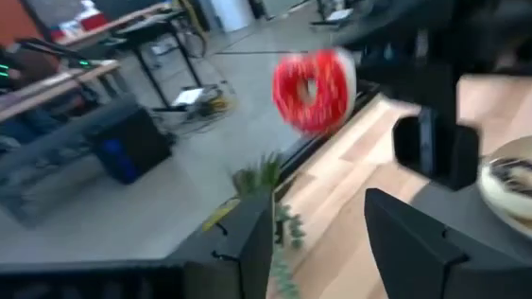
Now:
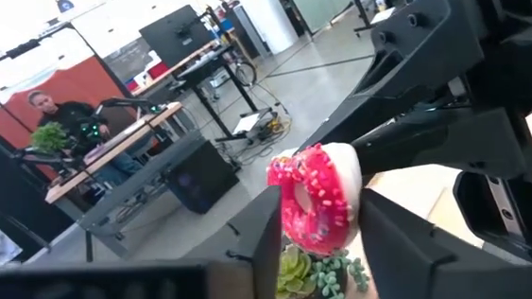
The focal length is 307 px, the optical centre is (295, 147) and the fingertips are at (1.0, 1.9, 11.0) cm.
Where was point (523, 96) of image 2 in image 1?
[468, 57]
